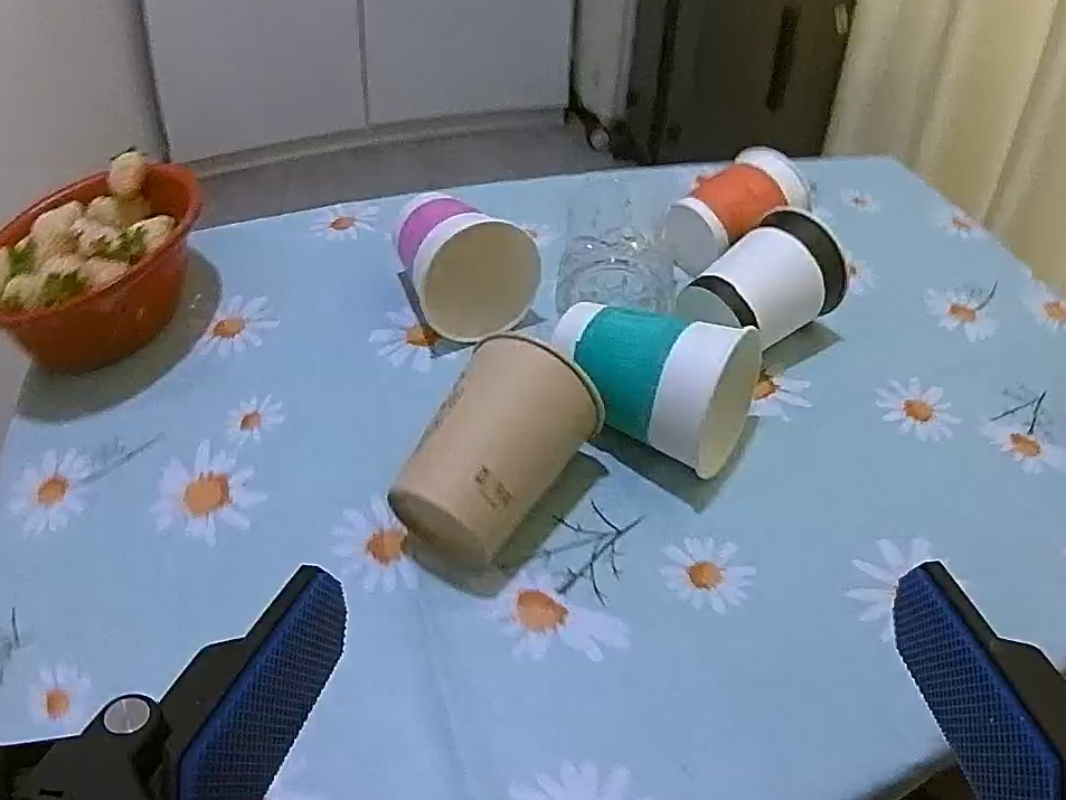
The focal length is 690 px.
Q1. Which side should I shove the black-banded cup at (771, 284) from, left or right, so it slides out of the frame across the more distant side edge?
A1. right

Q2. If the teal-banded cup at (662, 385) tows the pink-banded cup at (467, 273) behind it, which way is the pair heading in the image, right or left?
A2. right

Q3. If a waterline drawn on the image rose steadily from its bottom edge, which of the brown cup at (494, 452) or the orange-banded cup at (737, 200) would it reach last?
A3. the orange-banded cup

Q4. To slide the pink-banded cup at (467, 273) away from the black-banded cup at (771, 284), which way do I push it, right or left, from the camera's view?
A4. left

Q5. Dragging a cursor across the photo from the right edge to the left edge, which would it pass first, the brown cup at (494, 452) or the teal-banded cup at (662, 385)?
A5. the teal-banded cup

